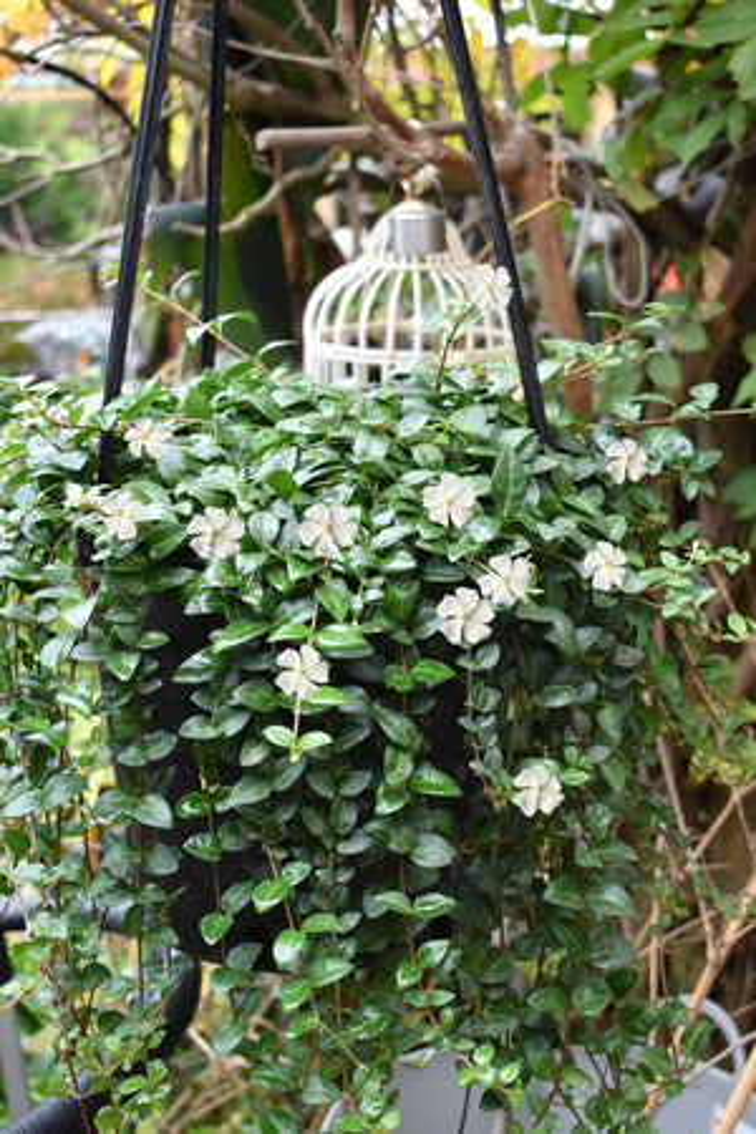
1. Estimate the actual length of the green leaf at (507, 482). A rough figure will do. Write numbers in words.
Three centimetres
